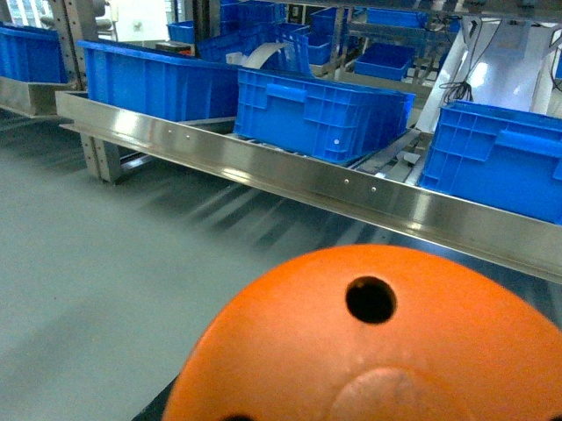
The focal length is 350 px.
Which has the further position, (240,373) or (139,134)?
(139,134)

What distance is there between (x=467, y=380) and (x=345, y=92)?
29.54 inches

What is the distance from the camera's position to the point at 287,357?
0.216 ft

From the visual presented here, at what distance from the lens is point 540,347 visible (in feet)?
0.22

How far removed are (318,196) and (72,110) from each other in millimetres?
791

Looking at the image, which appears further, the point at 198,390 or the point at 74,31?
the point at 74,31

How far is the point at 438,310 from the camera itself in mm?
71

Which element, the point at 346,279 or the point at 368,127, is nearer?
the point at 346,279

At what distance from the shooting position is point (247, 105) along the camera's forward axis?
883 mm

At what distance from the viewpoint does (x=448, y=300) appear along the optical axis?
0.07 meters

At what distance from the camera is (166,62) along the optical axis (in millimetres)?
835

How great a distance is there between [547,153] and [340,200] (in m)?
0.37

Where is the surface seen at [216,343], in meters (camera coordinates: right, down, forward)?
(-0.014, 0.026, 0.071)

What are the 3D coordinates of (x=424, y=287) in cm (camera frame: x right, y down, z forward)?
(3.0, 1.5, 7.6)

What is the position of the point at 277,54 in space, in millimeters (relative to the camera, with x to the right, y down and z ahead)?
(-25, -627, 1341)

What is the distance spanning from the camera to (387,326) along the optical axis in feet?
0.22

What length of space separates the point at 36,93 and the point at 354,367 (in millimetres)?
1383

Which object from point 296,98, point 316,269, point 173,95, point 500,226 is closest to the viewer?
point 316,269

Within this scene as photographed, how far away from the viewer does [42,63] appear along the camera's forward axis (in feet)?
3.83

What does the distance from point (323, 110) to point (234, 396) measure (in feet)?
2.52

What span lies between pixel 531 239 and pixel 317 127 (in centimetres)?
47.5

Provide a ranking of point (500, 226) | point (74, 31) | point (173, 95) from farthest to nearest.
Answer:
point (74, 31)
point (173, 95)
point (500, 226)

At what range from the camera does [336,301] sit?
0.240ft
